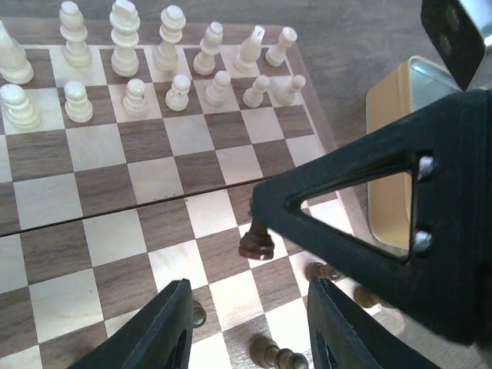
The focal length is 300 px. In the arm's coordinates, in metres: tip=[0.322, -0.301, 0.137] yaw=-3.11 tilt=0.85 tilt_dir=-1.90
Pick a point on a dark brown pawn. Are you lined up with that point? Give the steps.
Dark brown pawn: at (265, 353)
Where the gripper would land if lowered straight down: (188, 296)
Error right in the image ~ 0.045 m
Error up in the image ~ -0.032 m
Image right, in the arm's axes = (cos(yaw), sin(yaw)) = (cos(-3.11), sin(-3.11)) = (-1.000, -0.032)
Image up, in the arm's axes = (-sin(yaw), cos(yaw)) = (0.032, -1.000)
Move = error right * image right + error up * image up = 0.045 * (-1.000, -0.032) + (-0.032) * (0.032, -1.000) = (-0.046, 0.031) m
Target = tip + move = (0.322, -0.301) + (-0.046, 0.031) = (0.276, -0.270) m
Length of the move = sqrt((-0.046)**2 + 0.031**2) = 0.055 m
Lined up (within 0.02 m)? 0.055 >= 0.02, so no
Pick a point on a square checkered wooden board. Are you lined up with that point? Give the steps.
Square checkered wooden board: at (71, 290)
Where the gripper would land if lowered straight down: (188, 296)
Error right in the image ~ -0.065 m
Error up in the image ~ 0.003 m
Image right, in the arm's axes = (cos(yaw), sin(yaw)) = (cos(-3.11), sin(-3.11)) = (-1.000, -0.032)
Image up, in the arm's axes = (-sin(yaw), cos(yaw)) = (0.032, -1.000)
Move = error right * image right + error up * image up = -0.065 * (-1.000, -0.032) + 0.003 * (0.032, -1.000) = (0.065, -0.001) m
Target = tip + move = (0.322, -0.301) + (0.065, -0.001) = (0.387, -0.302) m
Length of the move = sqrt(0.065**2 + (-0.001)**2) = 0.065 m
Lined up (within 0.02 m)? 0.065 >= 0.02, so no
